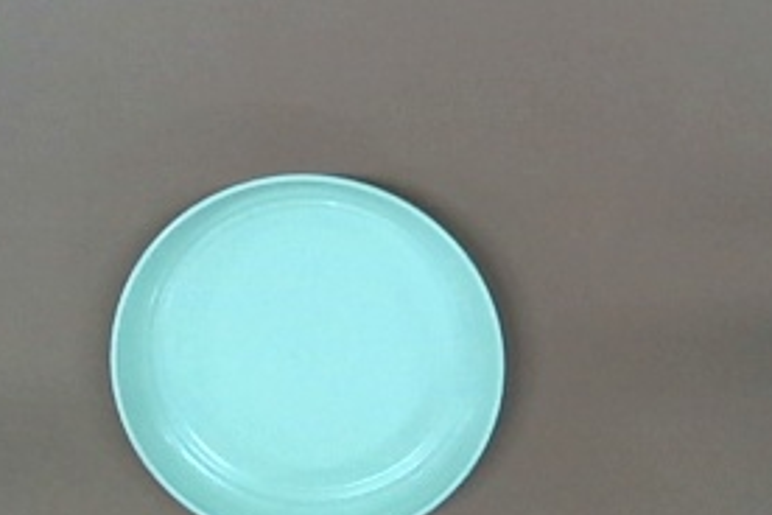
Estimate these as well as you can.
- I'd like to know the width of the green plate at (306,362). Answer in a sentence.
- In reality, the green plate at (306,362) is 0.200 meters wide.
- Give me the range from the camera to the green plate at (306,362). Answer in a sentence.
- The green plate at (306,362) appears at a camera distance of 0.566 meters.
